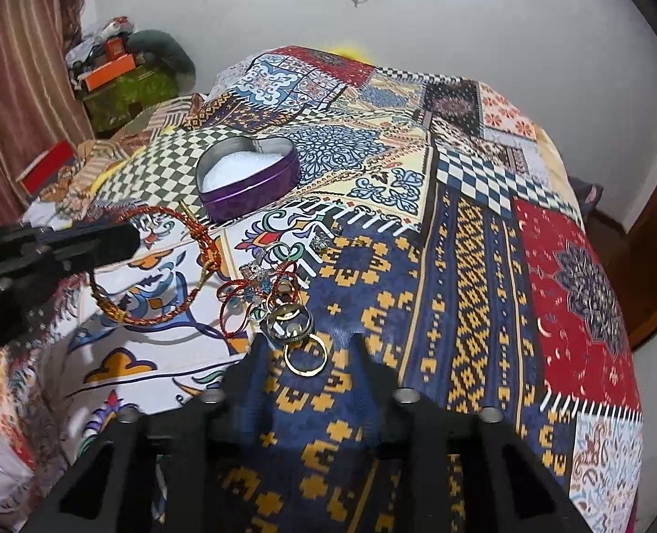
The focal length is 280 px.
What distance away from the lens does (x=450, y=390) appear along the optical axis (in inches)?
4.22

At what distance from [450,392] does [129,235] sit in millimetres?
160

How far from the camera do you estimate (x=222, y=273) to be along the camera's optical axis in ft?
0.511

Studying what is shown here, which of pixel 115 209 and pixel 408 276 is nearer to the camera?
pixel 408 276

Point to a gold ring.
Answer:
(306, 358)

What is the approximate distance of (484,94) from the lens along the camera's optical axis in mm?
521

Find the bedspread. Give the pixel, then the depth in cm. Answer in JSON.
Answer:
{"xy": [474, 263], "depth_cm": 17.7}

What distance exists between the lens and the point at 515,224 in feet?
0.701

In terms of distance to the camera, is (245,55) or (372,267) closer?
(372,267)

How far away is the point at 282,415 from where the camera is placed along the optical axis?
0.097m

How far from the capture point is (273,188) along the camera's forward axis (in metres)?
0.238

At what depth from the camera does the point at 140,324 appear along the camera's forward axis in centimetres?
12.6

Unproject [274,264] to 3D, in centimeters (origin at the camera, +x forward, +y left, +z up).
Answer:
(16.2, 3.1, 0.1)

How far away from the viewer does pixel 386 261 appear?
162 millimetres

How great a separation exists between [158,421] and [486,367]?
5.55 inches

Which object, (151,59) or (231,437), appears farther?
(151,59)

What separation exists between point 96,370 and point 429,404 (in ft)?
0.486

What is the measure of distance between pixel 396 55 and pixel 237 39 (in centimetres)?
82.7

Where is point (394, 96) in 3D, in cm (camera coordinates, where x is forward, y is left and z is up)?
(57.1, -16.2, 39.9)
